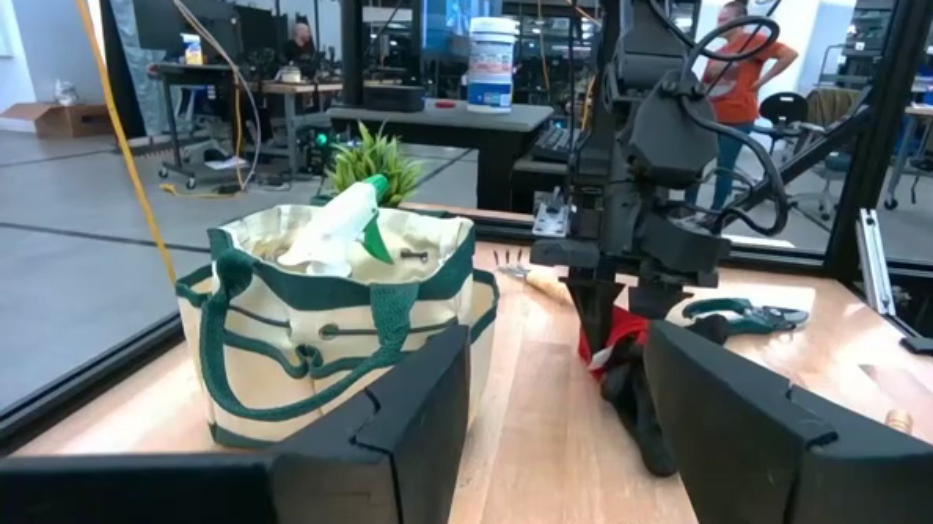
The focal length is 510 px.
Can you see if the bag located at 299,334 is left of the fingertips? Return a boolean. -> true
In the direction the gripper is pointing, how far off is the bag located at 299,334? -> 12.5 centimeters
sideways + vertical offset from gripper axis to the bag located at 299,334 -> left by 11.3 centimeters and down by 6.9 centimeters
